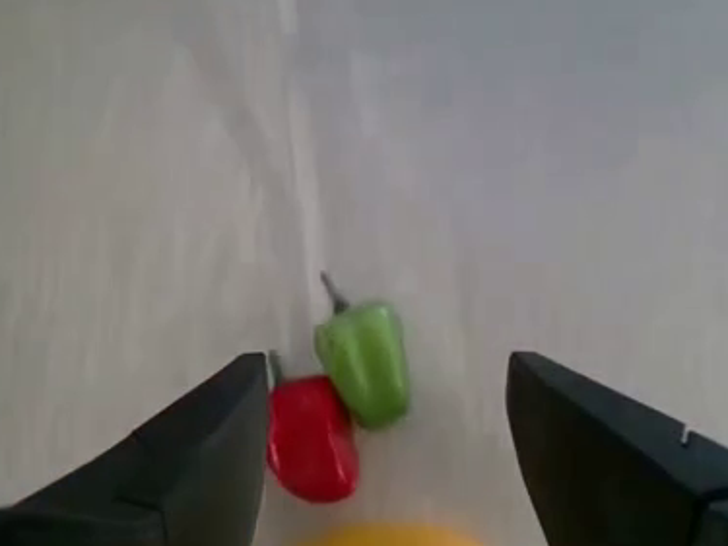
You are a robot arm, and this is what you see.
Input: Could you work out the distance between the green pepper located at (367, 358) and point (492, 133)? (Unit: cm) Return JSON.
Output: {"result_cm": 8.8}
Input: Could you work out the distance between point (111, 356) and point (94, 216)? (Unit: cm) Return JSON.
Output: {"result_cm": 4.9}
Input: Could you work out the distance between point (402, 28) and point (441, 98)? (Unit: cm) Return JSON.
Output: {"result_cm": 3.1}
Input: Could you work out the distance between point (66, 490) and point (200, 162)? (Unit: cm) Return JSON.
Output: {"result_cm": 16.7}
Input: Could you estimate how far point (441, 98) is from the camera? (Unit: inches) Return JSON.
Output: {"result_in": 8.4}
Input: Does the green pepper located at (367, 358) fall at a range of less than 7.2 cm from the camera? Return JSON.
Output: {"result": false}
